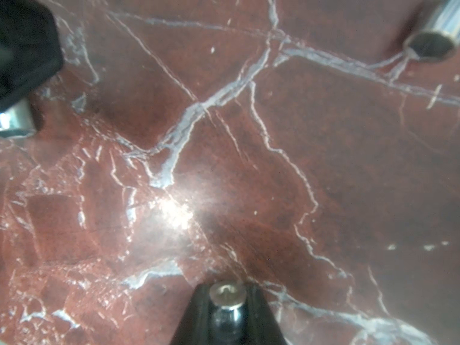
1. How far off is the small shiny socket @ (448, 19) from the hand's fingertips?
132 millimetres
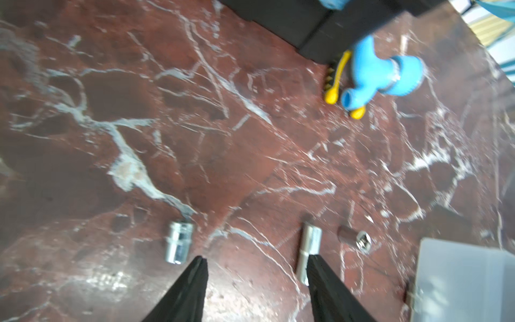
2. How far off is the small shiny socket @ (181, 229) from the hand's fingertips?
63 millimetres
